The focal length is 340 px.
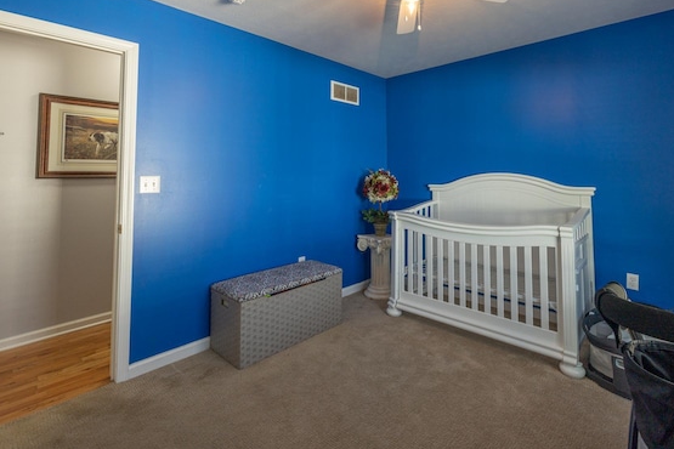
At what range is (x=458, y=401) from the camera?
184cm

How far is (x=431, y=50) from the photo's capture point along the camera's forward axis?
303 cm

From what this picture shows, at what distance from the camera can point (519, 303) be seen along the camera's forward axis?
2709mm

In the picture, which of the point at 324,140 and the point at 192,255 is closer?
the point at 192,255

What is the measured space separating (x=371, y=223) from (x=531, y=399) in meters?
2.33

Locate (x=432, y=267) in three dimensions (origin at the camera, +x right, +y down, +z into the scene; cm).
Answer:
(84, 37, 291)

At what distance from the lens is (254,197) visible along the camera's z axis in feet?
9.04

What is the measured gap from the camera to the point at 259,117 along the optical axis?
108 inches

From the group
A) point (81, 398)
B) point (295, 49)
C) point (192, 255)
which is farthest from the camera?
point (295, 49)

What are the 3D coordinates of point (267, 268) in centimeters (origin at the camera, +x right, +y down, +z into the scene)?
(-57, 37, 286)

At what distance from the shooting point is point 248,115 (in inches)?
105

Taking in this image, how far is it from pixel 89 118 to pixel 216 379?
7.68 ft

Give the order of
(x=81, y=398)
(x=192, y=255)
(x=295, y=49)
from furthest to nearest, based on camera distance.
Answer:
(x=295, y=49)
(x=192, y=255)
(x=81, y=398)

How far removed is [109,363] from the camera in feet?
7.65

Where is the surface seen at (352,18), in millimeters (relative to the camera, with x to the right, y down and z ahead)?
(117, -1470, 2429)

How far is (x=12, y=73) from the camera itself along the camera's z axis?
2.47 meters

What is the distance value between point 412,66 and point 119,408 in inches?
144

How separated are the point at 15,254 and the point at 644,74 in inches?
187

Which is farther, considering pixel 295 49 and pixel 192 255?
pixel 295 49

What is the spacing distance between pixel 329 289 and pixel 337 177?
1215mm

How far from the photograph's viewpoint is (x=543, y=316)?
218 centimetres

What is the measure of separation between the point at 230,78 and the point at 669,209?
3.29 m

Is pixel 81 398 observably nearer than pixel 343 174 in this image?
Yes
